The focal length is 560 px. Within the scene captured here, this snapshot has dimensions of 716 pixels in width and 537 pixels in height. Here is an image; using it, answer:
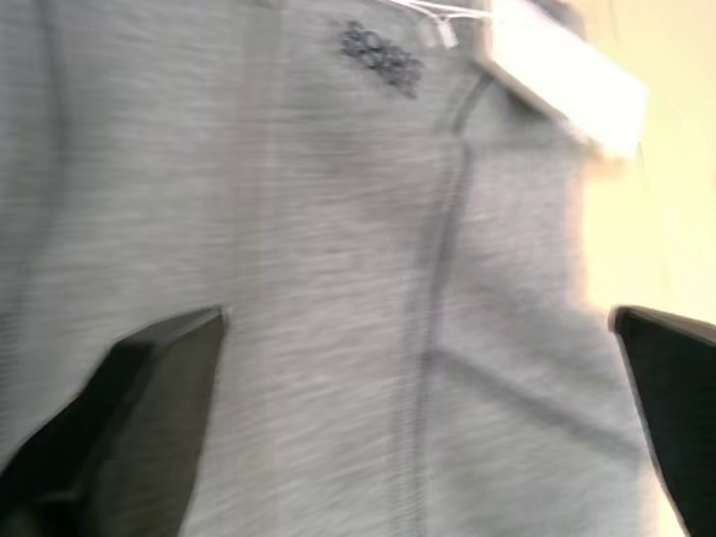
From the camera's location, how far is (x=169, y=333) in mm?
81

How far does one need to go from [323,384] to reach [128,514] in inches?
4.91

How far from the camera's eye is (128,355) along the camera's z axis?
0.074 metres

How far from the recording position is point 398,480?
19.7 cm

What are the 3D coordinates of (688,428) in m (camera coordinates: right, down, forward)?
(0.048, 0.023, 0.079)

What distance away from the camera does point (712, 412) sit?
73 mm

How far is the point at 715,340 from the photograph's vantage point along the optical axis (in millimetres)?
74

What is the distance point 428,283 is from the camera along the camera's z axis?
219 mm

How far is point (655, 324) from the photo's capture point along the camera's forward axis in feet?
0.292

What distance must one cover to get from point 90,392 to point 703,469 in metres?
0.081

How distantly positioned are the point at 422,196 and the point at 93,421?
17.4 centimetres

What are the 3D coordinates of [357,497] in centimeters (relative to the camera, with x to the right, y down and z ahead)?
(0.0, 7.7, 18.6)

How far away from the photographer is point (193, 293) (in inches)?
6.99

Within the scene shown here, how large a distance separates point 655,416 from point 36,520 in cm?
8.7

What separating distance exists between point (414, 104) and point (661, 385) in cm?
16.9

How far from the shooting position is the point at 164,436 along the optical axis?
0.073 metres

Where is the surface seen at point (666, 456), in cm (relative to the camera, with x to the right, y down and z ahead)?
(4.8, 2.9, 8.5)
